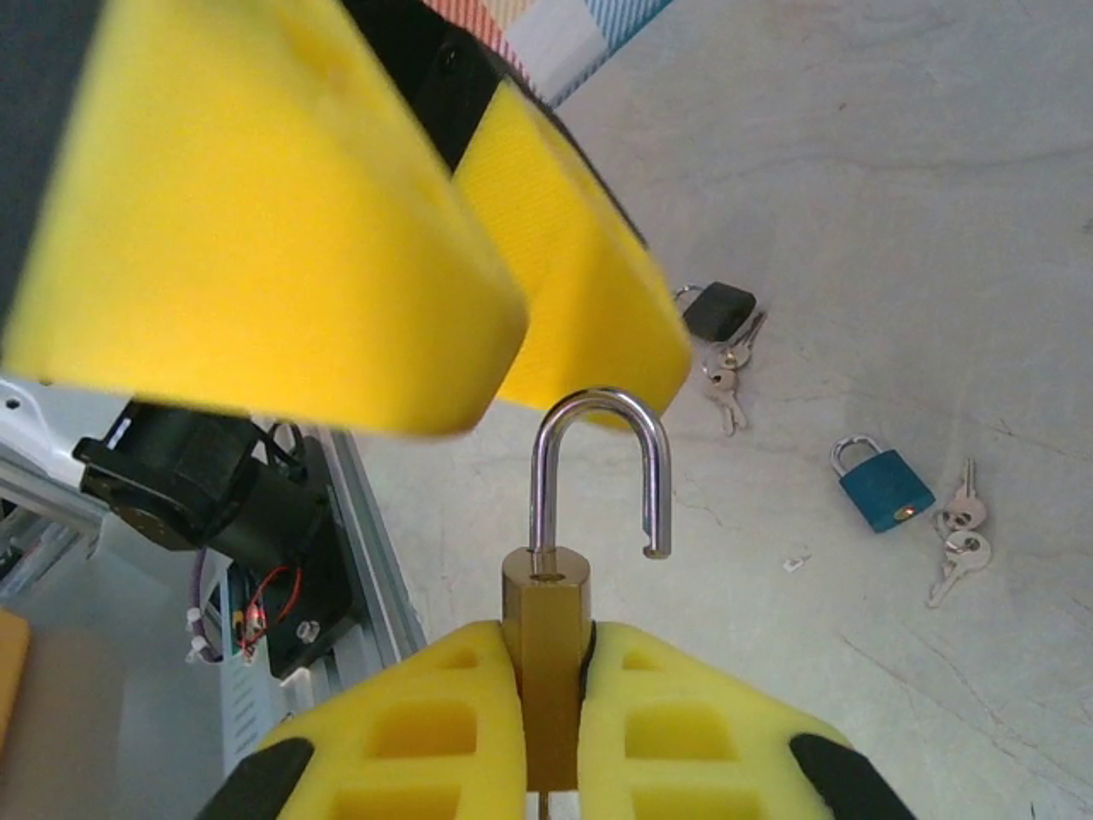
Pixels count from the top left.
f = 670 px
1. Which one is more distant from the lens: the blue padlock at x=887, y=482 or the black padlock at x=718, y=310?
black padlock
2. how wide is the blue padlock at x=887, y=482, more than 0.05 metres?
No.
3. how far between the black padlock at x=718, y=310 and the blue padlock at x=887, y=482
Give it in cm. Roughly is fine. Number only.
13
